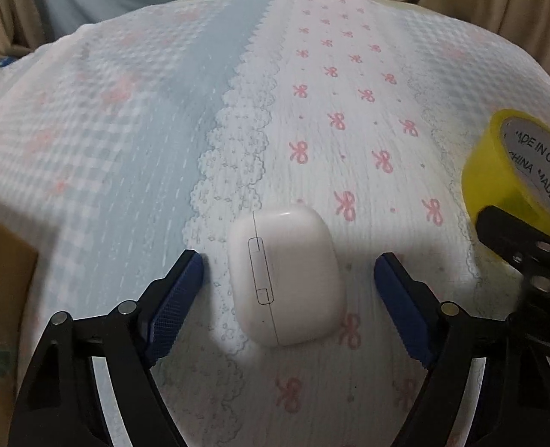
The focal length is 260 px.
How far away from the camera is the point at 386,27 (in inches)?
9.45

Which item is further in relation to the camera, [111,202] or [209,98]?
[209,98]

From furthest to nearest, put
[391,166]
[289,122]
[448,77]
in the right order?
[448,77] → [289,122] → [391,166]

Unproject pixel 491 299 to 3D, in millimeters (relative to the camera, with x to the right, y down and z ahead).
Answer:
(106, 42, 95)

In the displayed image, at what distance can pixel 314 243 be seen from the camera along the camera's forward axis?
0.108 m

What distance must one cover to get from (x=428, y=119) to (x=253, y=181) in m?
0.131

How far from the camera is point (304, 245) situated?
0.348ft

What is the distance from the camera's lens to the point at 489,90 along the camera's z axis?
0.175 meters

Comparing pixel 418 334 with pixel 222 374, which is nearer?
pixel 418 334

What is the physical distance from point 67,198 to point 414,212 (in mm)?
210

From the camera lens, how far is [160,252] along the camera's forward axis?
0.117 m

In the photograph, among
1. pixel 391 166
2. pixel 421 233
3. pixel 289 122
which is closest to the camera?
pixel 421 233

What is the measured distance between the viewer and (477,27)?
0.267 meters

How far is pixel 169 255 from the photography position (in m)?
0.116

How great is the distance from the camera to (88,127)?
0.174m

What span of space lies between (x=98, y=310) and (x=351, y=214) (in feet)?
0.432

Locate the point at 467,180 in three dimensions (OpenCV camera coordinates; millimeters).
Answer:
(106, -21, 116)

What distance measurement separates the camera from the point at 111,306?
104 mm

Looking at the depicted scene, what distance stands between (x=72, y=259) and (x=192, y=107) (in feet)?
0.428

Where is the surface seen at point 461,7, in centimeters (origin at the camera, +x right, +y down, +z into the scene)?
(35.8, -40.2, 27.8)

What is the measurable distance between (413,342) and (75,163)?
0.733ft

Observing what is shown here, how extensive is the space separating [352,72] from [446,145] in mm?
99
